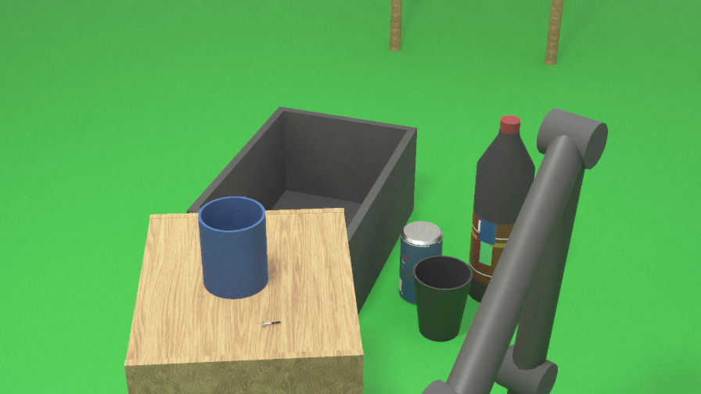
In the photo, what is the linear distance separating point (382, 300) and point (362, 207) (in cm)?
17.4

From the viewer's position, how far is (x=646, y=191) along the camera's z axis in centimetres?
192.7

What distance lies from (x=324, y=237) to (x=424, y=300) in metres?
0.301

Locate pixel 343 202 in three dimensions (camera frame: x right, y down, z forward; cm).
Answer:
(-1.2, 1.1, 188.0)

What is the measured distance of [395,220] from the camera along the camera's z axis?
1736 millimetres

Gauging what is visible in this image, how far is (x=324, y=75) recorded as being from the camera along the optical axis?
2.376 metres

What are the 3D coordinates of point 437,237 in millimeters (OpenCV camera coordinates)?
(135, 62, 1566)

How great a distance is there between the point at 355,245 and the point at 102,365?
411 millimetres

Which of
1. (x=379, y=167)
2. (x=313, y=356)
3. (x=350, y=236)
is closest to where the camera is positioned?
(x=313, y=356)

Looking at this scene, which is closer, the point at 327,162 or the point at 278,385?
the point at 278,385

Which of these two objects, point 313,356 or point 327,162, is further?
point 327,162

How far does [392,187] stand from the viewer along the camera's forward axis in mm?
1672

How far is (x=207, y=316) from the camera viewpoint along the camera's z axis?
3.672 ft

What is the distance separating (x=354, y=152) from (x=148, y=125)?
0.548 m

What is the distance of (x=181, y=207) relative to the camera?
1.868 metres

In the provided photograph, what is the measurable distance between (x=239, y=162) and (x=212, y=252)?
56.2cm

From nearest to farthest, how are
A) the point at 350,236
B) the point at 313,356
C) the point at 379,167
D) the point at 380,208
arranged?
the point at 313,356, the point at 350,236, the point at 380,208, the point at 379,167

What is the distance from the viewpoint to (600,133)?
110.1 cm

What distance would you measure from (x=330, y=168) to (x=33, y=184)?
57.5 centimetres

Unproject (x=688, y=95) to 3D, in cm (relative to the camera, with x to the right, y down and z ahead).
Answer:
(76.4, -22.9, 229.4)

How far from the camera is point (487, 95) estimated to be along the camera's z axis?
228.7 cm

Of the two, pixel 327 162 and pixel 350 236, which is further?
pixel 327 162

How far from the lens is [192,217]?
1295 mm
